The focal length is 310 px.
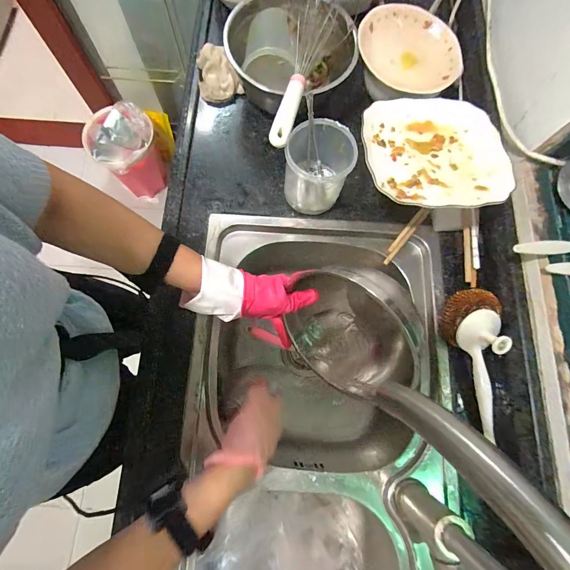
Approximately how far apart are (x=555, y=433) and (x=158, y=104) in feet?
4.54

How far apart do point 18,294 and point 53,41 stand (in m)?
1.22

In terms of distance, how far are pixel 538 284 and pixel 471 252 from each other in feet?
0.32

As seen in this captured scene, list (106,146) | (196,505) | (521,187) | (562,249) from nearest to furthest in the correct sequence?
(196,505) < (562,249) < (521,187) < (106,146)

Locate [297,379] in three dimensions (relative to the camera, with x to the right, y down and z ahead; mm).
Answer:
(23, 192, 632)

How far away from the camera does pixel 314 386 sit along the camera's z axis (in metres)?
0.62

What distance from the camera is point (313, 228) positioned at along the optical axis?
1.718ft

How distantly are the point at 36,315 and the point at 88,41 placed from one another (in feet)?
3.80

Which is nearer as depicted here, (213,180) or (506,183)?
(506,183)

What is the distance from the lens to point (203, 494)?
32.1 cm

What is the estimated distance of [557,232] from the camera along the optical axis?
0.45m

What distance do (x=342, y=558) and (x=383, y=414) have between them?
0.24 meters

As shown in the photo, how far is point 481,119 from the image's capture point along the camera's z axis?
48.9cm

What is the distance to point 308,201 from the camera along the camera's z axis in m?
0.50

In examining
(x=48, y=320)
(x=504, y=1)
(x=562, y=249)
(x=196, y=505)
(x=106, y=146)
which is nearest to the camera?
(x=48, y=320)

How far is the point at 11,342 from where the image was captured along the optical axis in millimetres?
192

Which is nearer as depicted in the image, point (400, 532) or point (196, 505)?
point (196, 505)

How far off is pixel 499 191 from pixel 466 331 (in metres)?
0.20

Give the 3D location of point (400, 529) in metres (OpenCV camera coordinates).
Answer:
(0.157, 0.336, 0.435)

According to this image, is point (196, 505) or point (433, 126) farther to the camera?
point (433, 126)

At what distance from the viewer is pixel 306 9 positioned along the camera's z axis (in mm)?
492

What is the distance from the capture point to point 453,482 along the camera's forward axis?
44.2 cm

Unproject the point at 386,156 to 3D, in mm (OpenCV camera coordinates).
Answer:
(147, -189, 467)
